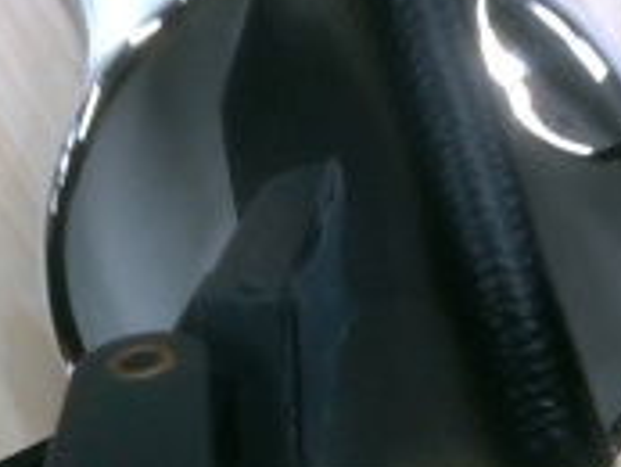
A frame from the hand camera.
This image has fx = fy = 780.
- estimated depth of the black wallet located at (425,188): 0.10m
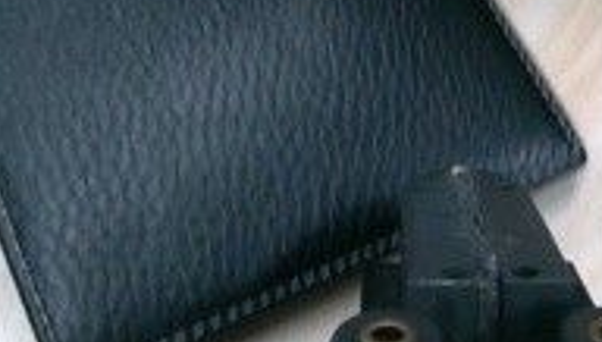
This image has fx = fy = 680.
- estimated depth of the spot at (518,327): 0.07m
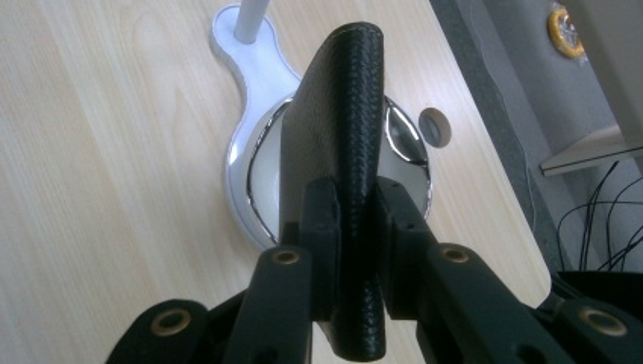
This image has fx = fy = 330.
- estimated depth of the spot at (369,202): 0.09m
